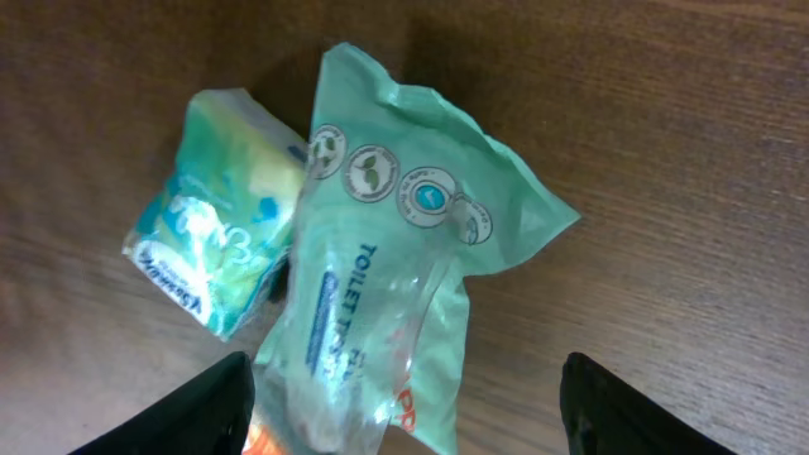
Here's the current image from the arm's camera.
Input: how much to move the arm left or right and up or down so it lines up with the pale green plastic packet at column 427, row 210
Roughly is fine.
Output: Right by 1 centimetre, up by 4 centimetres
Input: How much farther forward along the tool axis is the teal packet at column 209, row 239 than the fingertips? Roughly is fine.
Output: 4 centimetres
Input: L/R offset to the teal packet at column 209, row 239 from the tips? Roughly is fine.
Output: Left by 6 centimetres
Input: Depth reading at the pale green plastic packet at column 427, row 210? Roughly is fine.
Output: 9 centimetres
